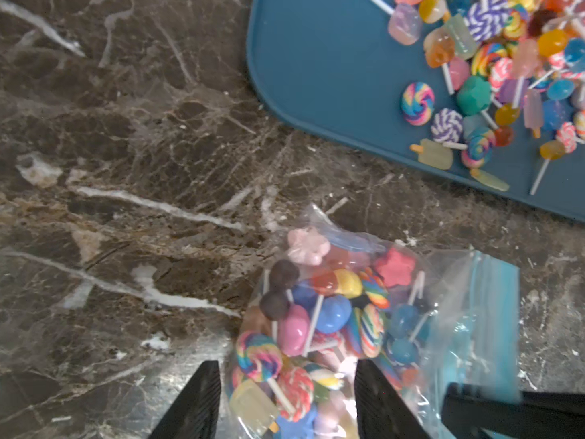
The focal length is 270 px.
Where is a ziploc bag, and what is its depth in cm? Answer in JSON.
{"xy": [389, 306], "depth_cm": 16.4}
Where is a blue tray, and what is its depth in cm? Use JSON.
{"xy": [330, 70], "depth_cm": 16.1}
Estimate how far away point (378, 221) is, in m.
0.178
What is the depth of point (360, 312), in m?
0.147
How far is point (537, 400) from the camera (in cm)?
11.9
